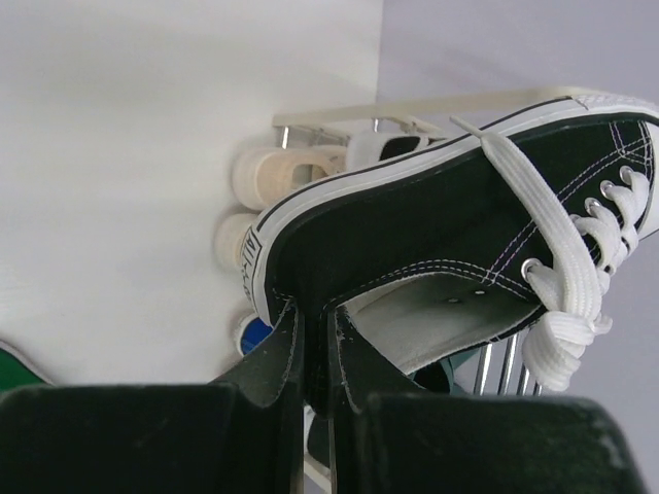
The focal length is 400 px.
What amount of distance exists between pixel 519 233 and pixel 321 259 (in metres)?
0.08

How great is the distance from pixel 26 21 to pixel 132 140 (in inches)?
5.16

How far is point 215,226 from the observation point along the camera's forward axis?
0.53 metres

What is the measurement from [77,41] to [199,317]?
33.9 centimetres

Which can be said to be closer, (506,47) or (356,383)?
(356,383)

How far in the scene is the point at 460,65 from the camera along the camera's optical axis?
0.59 meters

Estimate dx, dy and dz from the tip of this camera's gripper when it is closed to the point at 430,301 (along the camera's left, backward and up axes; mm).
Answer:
(-47, -24, -2)

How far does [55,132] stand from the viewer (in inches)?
15.48

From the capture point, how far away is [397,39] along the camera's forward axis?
2.152 feet

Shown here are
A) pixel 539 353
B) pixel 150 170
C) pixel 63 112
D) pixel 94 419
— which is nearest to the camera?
pixel 94 419

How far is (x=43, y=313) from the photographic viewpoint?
0.42 metres

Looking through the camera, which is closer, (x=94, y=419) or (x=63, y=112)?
(x=94, y=419)

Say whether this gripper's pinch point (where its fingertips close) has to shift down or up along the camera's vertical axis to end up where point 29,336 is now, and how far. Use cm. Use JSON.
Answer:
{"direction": "down", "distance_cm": 6.8}

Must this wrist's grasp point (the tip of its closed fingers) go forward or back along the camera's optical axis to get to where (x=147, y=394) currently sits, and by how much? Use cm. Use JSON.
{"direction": "back", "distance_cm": 11.5}

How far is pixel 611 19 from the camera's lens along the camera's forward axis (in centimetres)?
45.4

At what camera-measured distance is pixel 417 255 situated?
0.14 meters

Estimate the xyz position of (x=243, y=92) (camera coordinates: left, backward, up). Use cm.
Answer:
(11.2, -52.4, 20.7)

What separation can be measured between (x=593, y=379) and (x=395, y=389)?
54.9cm

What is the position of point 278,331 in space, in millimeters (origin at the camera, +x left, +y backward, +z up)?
(13, -104, -21)

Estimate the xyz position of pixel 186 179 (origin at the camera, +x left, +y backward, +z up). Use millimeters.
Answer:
(175, -493, 87)

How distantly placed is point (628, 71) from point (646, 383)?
14.13 inches

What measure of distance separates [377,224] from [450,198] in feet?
0.10

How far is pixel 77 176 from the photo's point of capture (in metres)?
0.41

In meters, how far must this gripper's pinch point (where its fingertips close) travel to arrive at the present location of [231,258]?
0.37

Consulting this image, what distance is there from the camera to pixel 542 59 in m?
0.51

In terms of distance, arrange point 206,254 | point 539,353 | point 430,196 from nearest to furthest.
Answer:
point 539,353
point 430,196
point 206,254
